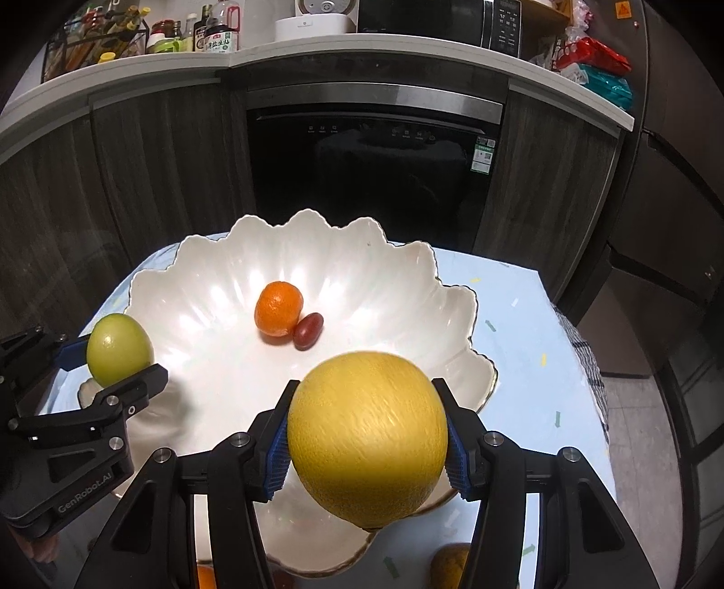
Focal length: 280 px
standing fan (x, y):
no standing fan visible
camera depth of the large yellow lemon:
68 mm
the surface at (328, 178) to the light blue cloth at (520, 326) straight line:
552 mm
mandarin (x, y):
(277, 308)
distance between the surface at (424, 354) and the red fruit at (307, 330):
91 mm
